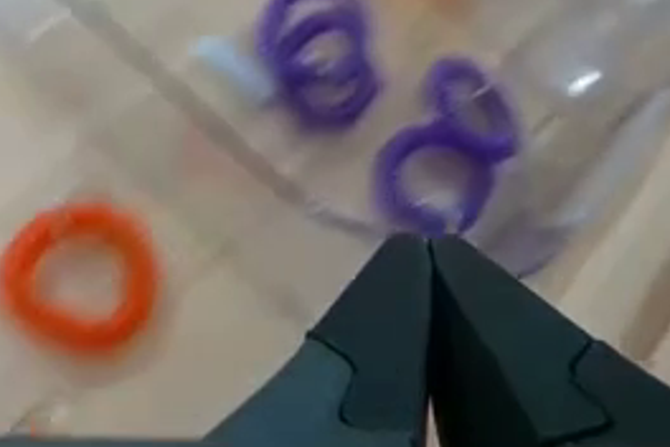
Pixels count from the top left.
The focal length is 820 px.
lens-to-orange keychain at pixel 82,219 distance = 0.307 m
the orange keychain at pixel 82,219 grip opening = 0.057 m
